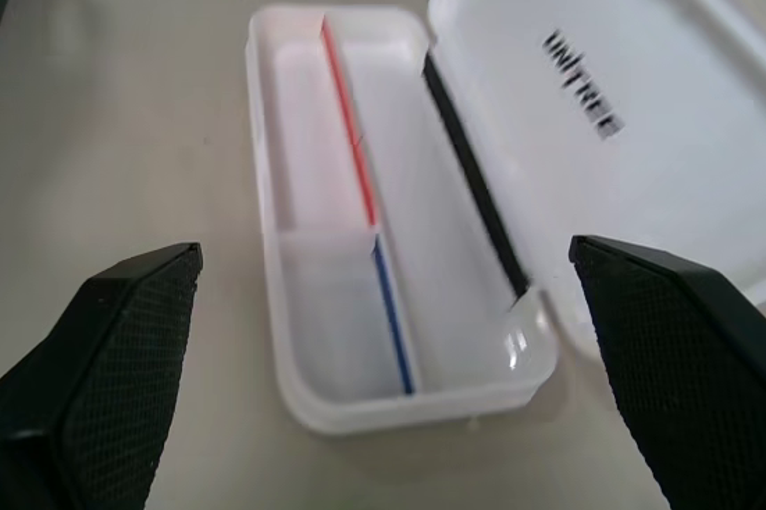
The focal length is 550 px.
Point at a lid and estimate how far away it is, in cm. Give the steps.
Position in the image: (626, 107)
Endpoints: (477, 157), (761, 36)
Apparent size = sqrt((761 - 477)**2 + (157 - 36)**2) = 309 px
Actual size ~ 9.8 cm
Distance from the camera = focal length * actual size / apparent size = 550 * 9.8 / 309 = 17.4 cm
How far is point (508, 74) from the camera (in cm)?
22.0
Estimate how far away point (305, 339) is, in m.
0.177
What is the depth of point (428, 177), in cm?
22.2
